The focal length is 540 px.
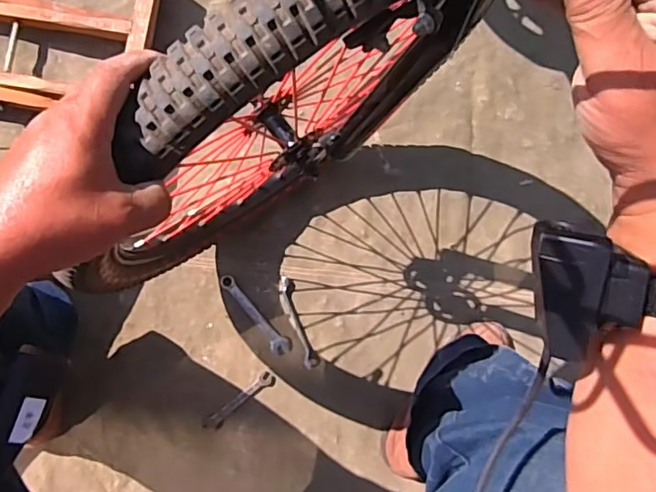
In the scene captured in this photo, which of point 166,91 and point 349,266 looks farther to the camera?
point 349,266

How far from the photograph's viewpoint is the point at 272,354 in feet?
2.597

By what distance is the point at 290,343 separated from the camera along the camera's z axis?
0.795 m

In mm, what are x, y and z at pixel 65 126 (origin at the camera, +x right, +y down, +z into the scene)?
(-146, -66, 282)

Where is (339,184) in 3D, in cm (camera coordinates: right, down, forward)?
(1.3, -9.5, 81.8)

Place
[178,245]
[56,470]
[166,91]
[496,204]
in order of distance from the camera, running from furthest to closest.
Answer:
[496,204] → [56,470] → [178,245] → [166,91]

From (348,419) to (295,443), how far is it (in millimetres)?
83

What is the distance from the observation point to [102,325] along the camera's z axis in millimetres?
740

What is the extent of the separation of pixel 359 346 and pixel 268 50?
575 mm

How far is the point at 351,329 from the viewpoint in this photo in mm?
811

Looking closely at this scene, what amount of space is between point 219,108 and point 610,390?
0.259m

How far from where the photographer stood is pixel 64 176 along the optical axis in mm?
274

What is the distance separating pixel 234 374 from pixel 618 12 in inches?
26.09

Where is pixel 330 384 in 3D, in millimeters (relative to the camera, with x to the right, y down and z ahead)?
(-1, 200, 799)

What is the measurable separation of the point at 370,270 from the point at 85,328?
41.9cm

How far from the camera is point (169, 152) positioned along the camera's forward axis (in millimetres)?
319

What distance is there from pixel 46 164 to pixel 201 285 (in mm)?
513

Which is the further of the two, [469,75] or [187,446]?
[469,75]

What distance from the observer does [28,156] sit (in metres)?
0.276

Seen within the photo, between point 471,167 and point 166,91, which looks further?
point 471,167

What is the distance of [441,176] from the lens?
0.856m

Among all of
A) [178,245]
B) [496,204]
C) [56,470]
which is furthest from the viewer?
[496,204]

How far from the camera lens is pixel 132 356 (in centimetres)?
75.5
